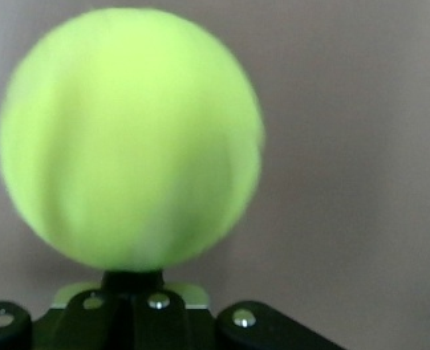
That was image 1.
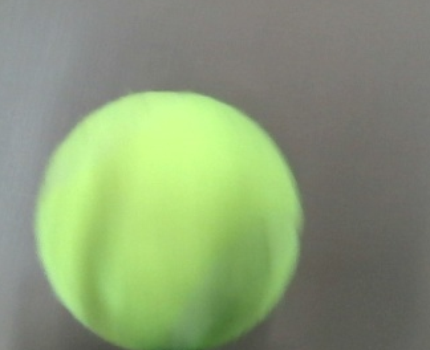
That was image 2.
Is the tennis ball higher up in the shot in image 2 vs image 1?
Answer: No.
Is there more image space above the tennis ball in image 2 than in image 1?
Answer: Yes.
